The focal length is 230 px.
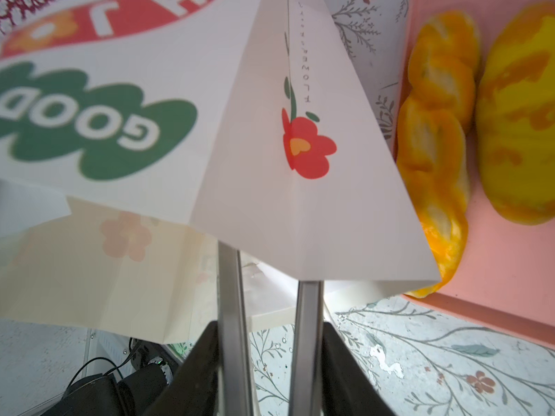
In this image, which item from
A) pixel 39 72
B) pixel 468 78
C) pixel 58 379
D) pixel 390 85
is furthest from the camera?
pixel 58 379

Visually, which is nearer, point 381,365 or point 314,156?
point 314,156

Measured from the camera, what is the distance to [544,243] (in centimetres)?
16.3

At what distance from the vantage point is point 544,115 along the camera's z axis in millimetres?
136

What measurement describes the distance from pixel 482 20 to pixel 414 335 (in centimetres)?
24.1

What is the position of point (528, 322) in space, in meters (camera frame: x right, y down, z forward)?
(0.174, 0.074, 0.167)

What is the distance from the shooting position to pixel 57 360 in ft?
1.738

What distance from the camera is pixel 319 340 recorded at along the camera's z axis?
0.077 meters

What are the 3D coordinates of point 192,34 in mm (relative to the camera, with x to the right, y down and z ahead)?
(-31, -60, 83)

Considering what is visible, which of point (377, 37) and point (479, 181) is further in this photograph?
point (377, 37)

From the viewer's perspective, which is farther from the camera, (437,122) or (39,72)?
(437,122)

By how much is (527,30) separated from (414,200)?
11.3 cm

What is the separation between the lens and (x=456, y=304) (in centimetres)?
18.6

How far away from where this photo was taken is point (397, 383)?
0.213m

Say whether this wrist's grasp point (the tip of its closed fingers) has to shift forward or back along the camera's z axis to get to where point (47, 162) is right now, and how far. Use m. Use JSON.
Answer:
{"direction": "back", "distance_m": 0.040}

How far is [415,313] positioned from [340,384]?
17.6 cm

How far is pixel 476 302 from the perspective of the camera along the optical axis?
0.182 meters

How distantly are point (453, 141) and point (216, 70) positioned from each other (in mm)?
169

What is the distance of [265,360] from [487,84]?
32.4 cm

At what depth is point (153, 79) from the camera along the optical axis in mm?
71

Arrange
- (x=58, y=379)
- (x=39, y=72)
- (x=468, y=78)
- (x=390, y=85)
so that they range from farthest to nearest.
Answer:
(x=58, y=379) → (x=390, y=85) → (x=468, y=78) → (x=39, y=72)

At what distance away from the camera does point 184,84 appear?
7.2 centimetres

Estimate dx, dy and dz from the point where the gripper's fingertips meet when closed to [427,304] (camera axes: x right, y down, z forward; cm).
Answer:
(12.1, 2.3, 9.2)

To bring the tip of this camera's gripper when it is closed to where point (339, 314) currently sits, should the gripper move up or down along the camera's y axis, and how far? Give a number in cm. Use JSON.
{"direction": "down", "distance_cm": 5.3}

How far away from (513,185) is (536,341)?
0.102 metres

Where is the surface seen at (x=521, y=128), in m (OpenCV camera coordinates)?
(0.147, -0.045, 0.143)

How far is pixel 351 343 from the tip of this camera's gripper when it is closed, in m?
0.175
